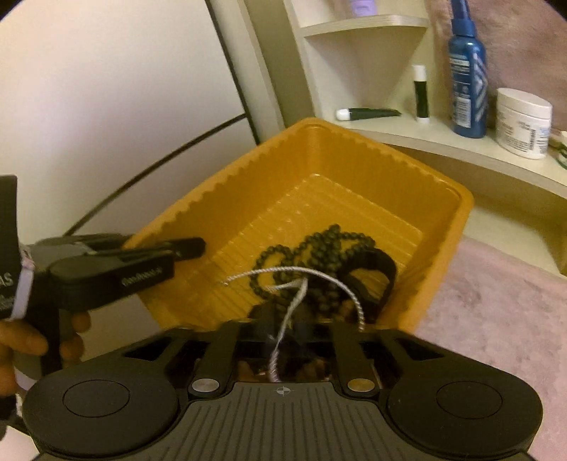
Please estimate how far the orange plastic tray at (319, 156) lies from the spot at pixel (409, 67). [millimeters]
~175 mm.
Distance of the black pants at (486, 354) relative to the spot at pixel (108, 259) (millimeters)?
The camera can't see the black pants from here.
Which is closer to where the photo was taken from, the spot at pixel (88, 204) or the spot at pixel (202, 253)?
The spot at pixel (202, 253).
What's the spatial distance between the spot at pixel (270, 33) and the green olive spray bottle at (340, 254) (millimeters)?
The camera can't see the green olive spray bottle from here.
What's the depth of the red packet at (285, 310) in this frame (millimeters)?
I'd need a view that shows the red packet, and this one doesn't.
